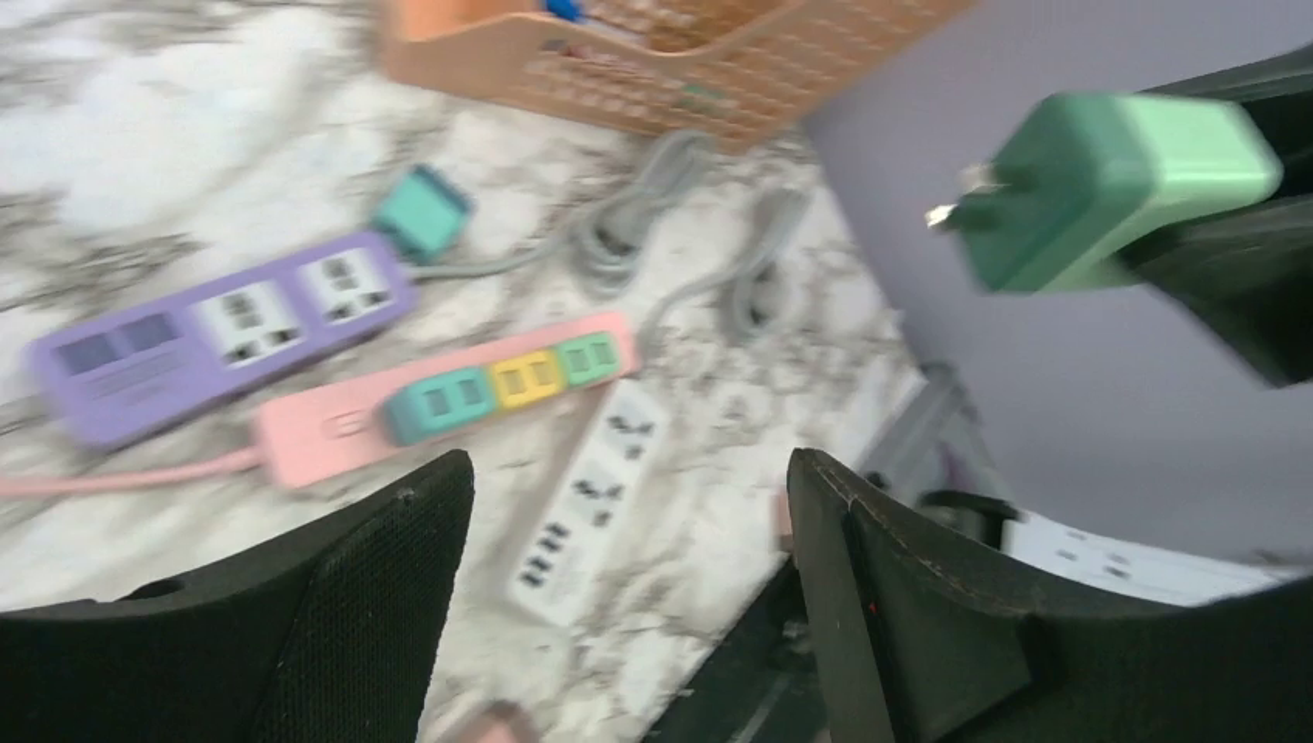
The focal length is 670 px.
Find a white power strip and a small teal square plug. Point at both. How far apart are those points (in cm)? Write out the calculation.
White power strip: at (558, 558), depth ≈ 38.6 cm
Small teal square plug: at (421, 215), depth ≈ 38.1 cm
Difference across the image ≈ 21.0 cm
Depth difference = 38.6 - 38.1 = 0.5 cm
Straight-line distance = √(difference across the image² + depth difference²) = √(21.0² + 0.5²) = 21.0 cm
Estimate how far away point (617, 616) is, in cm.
43.6
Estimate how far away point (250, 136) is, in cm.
35.5
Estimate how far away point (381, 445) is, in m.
0.339
